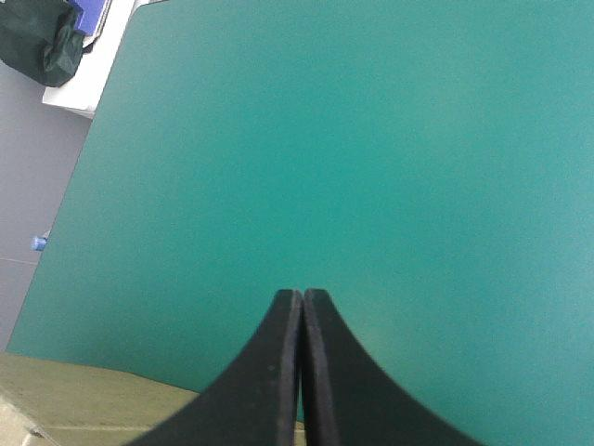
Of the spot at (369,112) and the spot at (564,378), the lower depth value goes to the spot at (564,378).
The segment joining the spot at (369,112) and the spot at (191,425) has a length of 30.4 cm.
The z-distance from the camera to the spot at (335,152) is 35.8 cm.
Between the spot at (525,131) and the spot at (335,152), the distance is 13.9 cm.
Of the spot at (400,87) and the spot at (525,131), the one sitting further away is the spot at (400,87).
